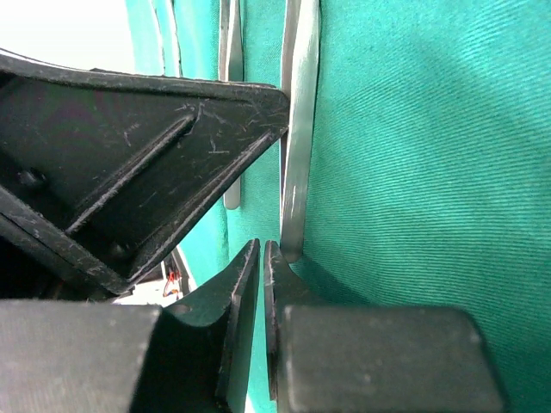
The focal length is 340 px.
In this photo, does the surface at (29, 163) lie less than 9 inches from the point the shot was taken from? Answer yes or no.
yes
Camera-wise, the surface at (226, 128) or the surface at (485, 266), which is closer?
the surface at (485, 266)
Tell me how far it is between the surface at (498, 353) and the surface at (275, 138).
3.5 inches
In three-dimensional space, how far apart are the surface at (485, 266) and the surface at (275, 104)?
3.2 inches
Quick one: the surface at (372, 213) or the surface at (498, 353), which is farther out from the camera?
the surface at (372, 213)
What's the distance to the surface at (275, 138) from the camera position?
4.7 inches
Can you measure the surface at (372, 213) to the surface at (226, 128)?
2.1 inches
